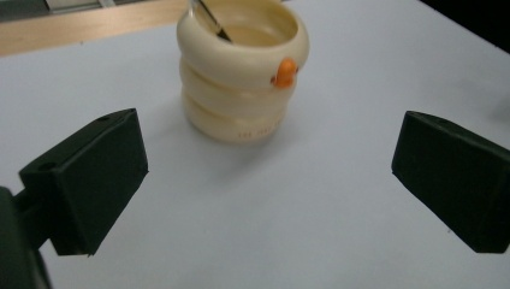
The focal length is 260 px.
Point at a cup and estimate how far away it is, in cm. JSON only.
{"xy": [242, 66], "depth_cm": 17.2}
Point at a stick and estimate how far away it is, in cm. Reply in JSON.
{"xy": [211, 18], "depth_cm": 21.8}
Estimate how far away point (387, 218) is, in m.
0.23
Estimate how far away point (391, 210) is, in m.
0.23
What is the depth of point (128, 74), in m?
0.28
